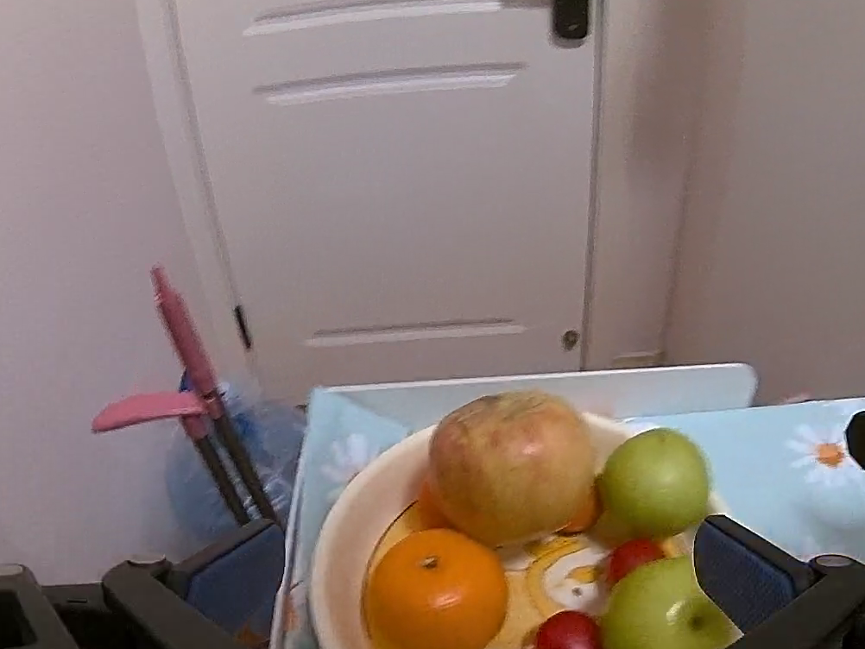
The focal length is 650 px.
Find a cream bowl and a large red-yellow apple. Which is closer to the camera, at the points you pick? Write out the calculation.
Cream bowl: at (334, 556), depth ~ 28.9 cm
Large red-yellow apple: at (511, 466), depth ~ 25.2 cm
Comparison: 25.2 < 28.9
Closer: large red-yellow apple
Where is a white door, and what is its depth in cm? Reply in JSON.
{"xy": [394, 82], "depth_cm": 105.7}
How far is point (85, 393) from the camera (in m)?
0.815
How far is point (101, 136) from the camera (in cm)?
83.6
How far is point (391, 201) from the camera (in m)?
1.208
